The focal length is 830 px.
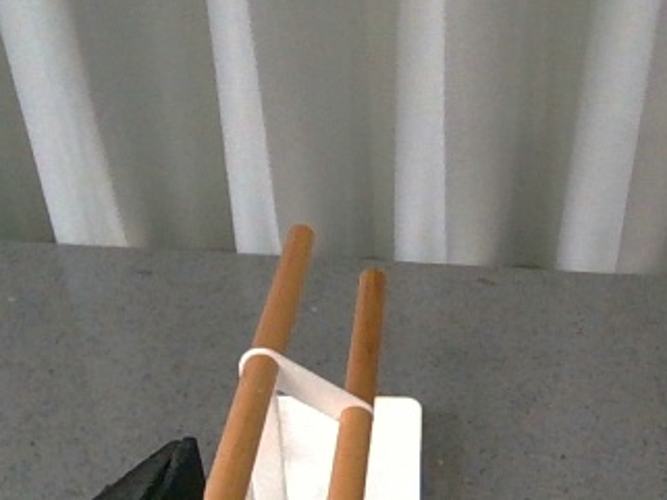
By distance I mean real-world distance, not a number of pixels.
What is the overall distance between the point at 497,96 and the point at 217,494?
42.9 centimetres

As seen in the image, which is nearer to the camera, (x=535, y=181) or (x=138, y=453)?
(x=138, y=453)

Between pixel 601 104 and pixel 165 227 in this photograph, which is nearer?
pixel 601 104

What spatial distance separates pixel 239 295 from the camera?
0.682 m

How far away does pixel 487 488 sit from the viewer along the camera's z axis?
0.469 meters

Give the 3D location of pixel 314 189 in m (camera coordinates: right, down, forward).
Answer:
(-0.014, -0.049, 0.699)

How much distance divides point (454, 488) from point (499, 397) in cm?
9.3

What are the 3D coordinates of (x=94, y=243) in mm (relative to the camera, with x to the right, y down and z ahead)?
(-206, -4, 766)

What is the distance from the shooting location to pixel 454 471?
0.483 m

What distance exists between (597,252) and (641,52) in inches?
6.72

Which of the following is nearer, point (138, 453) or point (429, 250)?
point (138, 453)

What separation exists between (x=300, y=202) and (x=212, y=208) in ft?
0.291

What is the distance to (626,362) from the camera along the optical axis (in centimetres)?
57.3

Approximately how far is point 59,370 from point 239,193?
20.5 centimetres

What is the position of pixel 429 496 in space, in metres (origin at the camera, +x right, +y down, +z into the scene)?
(0.055, 0.142, 0.467)

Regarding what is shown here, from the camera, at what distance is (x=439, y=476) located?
0.481m

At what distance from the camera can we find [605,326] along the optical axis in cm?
61.8

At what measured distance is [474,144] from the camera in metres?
0.639

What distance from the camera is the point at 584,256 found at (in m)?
0.679

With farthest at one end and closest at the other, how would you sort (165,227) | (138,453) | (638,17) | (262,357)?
(165,227) → (638,17) → (138,453) → (262,357)

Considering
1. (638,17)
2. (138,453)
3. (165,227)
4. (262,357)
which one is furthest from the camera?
(165,227)

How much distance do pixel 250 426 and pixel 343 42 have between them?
40.4cm

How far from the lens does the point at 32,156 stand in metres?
0.740
